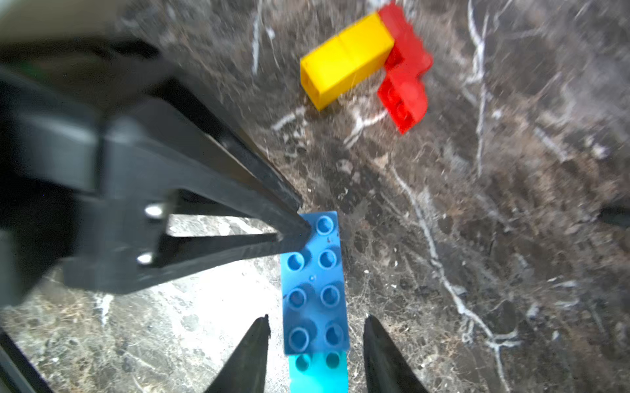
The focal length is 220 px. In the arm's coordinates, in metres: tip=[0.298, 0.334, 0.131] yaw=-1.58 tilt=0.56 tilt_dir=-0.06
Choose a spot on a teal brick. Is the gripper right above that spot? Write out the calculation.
Teal brick: pixel (319, 373)
Where the gripper would land: (312, 319)
Offset right in the picture ≈ 0.003 m
Offset up in the picture ≈ -0.023 m
Picture right, in the arm's axes = (cos(yaw), sin(yaw)) = (cos(-1.58), sin(-1.58)) = (-0.009, -1.000)
Picture up, in the arm's axes = (-sin(yaw), cos(yaw)) = (1.000, -0.009)
Move = offset right * picture right + offset up * picture up = 0.003 * (-0.009, -1.000) + (-0.023) * (1.000, -0.009) = (-0.023, -0.003) m
Goal = tip + move = (0.298, 0.334) + (-0.023, -0.003) = (0.275, 0.331) m
Distance to move = sqrt((-0.023)^2 + (-0.003)^2) = 0.023 m
Lined up (within 0.02 m)? 0.023 >= 0.02, so no
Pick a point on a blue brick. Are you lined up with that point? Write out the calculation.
Blue brick: pixel (313, 282)
Where the gripper would land: (312, 319)
Offset right in the picture ≈ 0.000 m
Offset up in the picture ≈ 0.015 m
Picture right, in the arm's axes = (cos(yaw), sin(yaw)) = (cos(-1.58), sin(-1.58)) = (-0.009, -1.000)
Picture up, in the arm's axes = (-sin(yaw), cos(yaw)) = (1.000, -0.009)
Move = offset right * picture right + offset up * picture up = 0.000 * (-0.009, -1.000) + 0.015 * (1.000, -0.009) = (0.015, 0.000) m
Goal = tip + move = (0.298, 0.334) + (0.015, 0.000) = (0.313, 0.334) m
Distance to move = sqrt(0.015^2 + 0.000^2) = 0.015 m
Lined up (within 0.02 m)? 0.015 < 0.02, so yes
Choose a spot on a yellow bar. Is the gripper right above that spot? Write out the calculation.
Yellow bar: pixel (344, 61)
Where the gripper would land: (312, 319)
Offset right in the picture ≈ 0.027 m
Offset up in the picture ≈ 0.170 m
Picture right, in the arm's axes = (cos(yaw), sin(yaw)) = (cos(-1.58), sin(-1.58)) = (-0.009, -1.000)
Picture up, in the arm's axes = (-sin(yaw), cos(yaw)) = (1.000, -0.009)
Move = offset right * picture right + offset up * picture up = 0.027 * (-0.009, -1.000) + 0.170 * (1.000, -0.009) = (0.170, -0.029) m
Goal = tip + move = (0.298, 0.334) + (0.170, -0.029) = (0.468, 0.305) m
Distance to move = sqrt(0.170^2 + (-0.029)^2) = 0.172 m
Lined up (within 0.02 m)? 0.172 >= 0.02, so no
